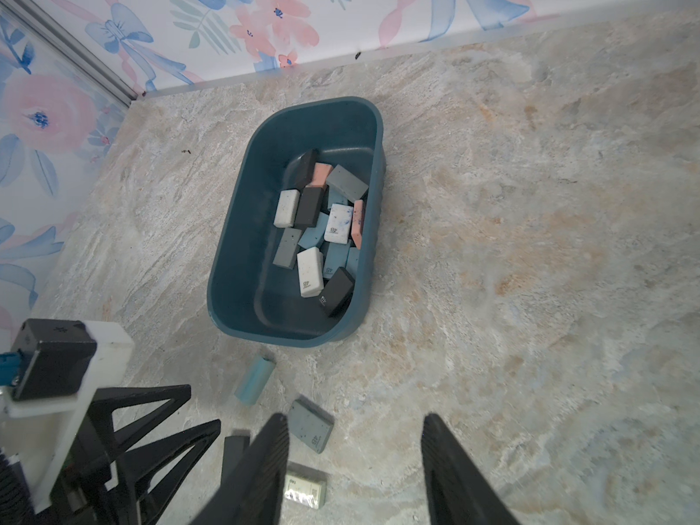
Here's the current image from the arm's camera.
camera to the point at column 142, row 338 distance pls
40.0 cm
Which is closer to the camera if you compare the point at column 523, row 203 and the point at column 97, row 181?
The point at column 523, row 203
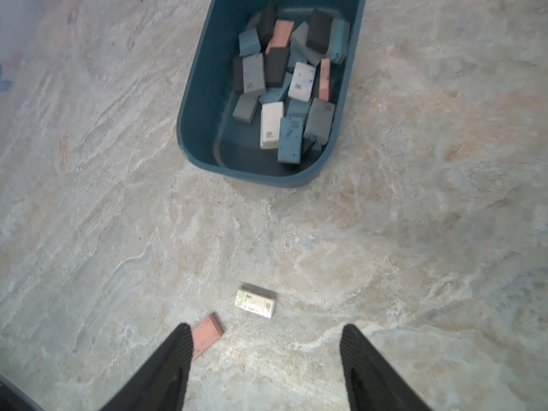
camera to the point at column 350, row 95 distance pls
27.4 cm
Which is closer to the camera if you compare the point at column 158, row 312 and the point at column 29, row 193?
The point at column 158, row 312
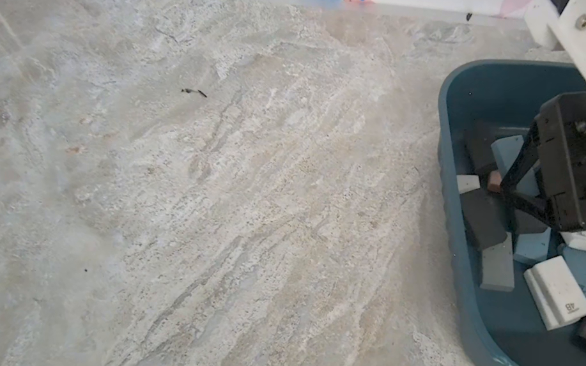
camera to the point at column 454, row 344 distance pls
27.8 cm
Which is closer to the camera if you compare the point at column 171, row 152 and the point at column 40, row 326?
The point at column 40, row 326
